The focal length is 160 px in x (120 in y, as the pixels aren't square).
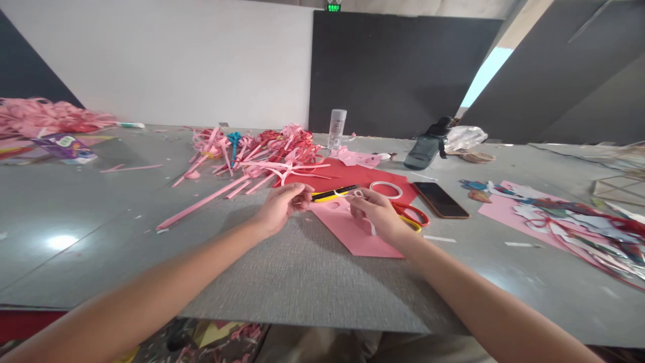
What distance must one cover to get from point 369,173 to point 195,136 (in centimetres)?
72.1

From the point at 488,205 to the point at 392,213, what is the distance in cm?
39.6

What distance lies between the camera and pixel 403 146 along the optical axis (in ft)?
2.57

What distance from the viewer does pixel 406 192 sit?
460 millimetres

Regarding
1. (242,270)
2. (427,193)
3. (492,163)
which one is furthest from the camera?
(492,163)

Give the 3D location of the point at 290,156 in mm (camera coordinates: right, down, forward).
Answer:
(-104, -116, 545)

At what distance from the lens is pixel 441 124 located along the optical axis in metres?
0.47

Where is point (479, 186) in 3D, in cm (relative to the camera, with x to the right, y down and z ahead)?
(52.2, 2.1, 51.9)

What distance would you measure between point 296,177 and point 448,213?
1.403 ft

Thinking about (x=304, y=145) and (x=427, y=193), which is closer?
(x=427, y=193)

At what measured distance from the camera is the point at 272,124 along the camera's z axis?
0.86 meters

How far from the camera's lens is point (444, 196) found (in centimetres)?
45.6

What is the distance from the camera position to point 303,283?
9.79 inches

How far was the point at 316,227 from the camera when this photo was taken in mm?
343

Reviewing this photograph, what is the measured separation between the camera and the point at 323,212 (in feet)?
1.21

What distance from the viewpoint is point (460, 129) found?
0.69 m

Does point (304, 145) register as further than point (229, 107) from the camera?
No

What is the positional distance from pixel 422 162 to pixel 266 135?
24.57 inches

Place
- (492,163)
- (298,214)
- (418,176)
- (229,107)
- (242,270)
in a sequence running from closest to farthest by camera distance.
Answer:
(242,270), (298,214), (418,176), (492,163), (229,107)

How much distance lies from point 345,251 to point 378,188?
254 millimetres

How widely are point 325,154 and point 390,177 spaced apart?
0.964ft

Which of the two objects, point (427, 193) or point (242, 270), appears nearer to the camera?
point (242, 270)

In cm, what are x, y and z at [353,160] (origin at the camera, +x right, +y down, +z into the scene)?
(12.9, -11.4, 62.4)
